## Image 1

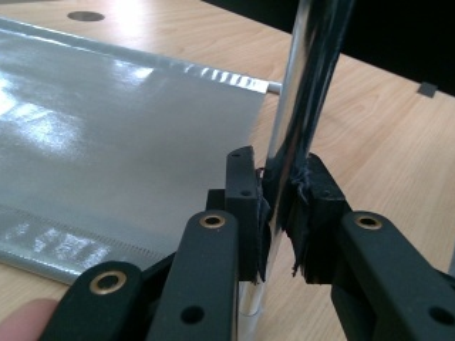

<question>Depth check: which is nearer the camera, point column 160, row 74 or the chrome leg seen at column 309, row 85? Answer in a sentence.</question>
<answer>The chrome leg seen at column 309, row 85 is in front.</answer>
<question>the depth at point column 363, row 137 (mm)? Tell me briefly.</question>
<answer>Depth: 290 millimetres.</answer>
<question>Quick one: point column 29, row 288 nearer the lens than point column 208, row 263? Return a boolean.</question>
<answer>false</answer>
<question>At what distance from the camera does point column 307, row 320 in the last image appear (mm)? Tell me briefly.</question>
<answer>About 148 millimetres.</answer>
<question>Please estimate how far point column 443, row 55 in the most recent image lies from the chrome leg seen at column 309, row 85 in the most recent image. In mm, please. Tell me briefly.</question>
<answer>Just about 1103 millimetres.</answer>
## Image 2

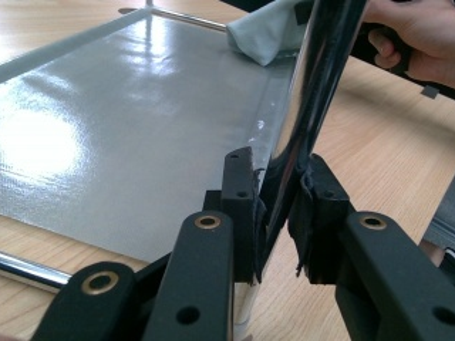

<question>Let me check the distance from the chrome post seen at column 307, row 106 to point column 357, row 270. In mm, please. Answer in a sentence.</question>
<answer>I'd say 40 millimetres.</answer>
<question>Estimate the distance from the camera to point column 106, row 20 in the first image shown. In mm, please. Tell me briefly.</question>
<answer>Roughly 442 millimetres.</answer>
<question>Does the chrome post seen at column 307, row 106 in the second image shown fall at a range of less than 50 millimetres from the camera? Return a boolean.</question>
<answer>false</answer>
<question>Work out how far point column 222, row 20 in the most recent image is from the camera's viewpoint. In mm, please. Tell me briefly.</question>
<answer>Depth: 563 millimetres.</answer>
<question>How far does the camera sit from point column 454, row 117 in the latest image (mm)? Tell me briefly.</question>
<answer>Somewhere near 407 millimetres.</answer>
